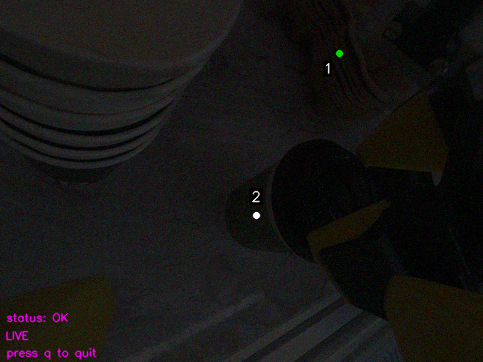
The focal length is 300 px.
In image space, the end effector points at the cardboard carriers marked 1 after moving up.
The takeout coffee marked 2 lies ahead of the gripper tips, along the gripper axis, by 11.5 centimeters.
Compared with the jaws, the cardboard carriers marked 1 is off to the right.
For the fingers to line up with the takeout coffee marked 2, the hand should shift 0.6 centimeters to the right.
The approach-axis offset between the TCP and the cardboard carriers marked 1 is 28.5 centimeters.
